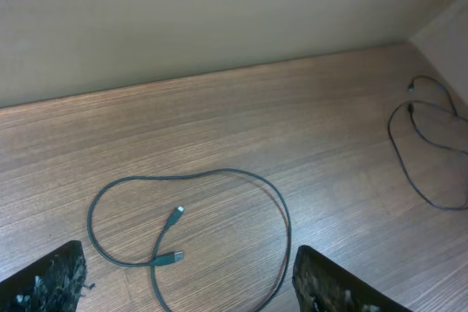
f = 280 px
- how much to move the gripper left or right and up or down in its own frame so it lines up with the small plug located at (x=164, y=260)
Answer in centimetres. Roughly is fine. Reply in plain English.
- The in-plane displacement from the gripper axis to the small plug located at (x=164, y=260) amounts to 4 cm to the left and 22 cm down.
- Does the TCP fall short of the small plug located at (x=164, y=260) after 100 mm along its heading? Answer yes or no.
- yes
